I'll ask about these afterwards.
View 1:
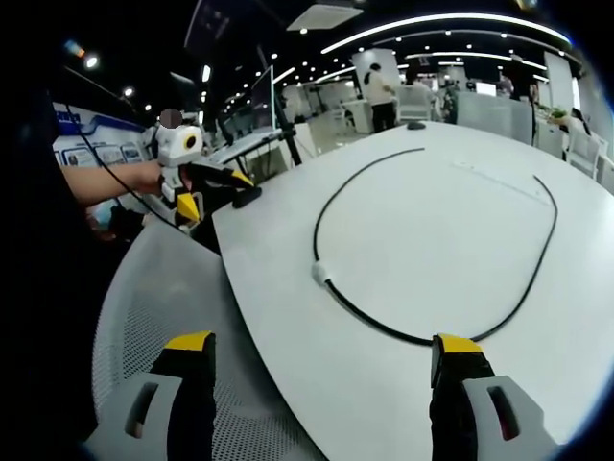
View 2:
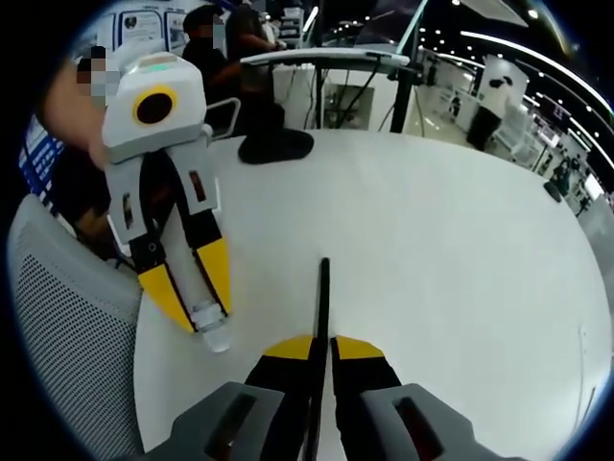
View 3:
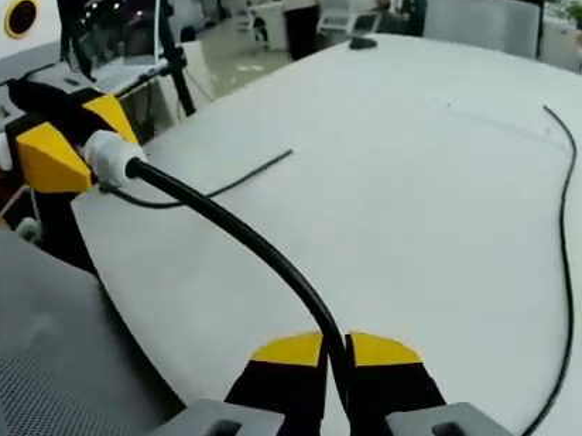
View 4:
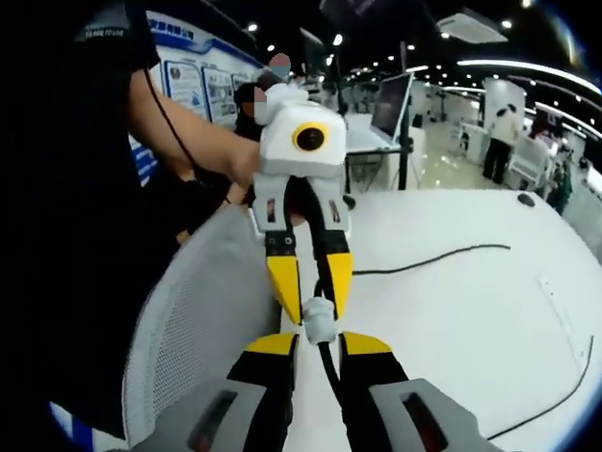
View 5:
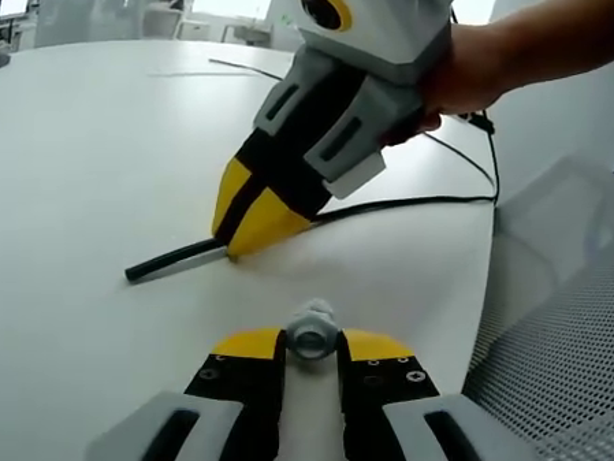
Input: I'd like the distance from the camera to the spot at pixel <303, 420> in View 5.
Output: 0.11 m
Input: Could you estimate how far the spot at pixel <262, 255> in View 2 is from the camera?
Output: 0.16 m
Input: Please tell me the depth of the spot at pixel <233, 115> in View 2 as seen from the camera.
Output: 0.85 m
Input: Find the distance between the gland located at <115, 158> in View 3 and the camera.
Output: 0.10 m
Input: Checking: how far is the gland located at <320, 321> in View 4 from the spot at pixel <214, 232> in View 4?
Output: 0.25 m
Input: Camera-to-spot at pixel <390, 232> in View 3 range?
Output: 0.30 m
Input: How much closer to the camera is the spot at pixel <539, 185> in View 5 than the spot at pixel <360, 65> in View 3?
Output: 0.40 m
